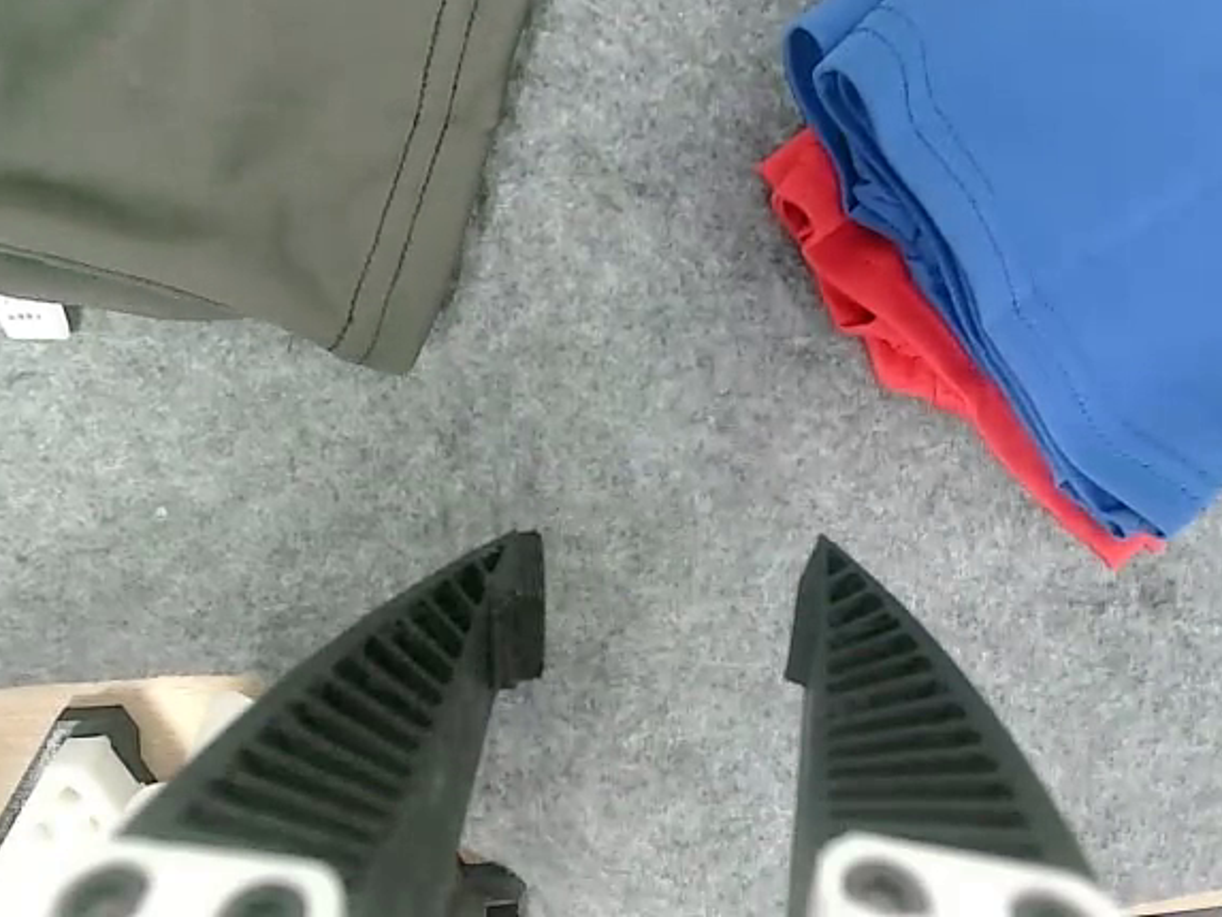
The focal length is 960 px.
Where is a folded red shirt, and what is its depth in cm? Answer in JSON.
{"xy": [862, 286], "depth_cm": 23.4}
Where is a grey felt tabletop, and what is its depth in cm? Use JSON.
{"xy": [628, 365], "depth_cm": 24.1}
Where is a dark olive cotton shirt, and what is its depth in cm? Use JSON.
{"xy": [182, 86], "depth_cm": 21.8}
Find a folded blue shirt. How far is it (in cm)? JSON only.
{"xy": [1097, 173], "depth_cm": 22.4}
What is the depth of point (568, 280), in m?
0.238
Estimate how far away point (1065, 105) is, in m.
0.218
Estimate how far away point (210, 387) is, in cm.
22.8
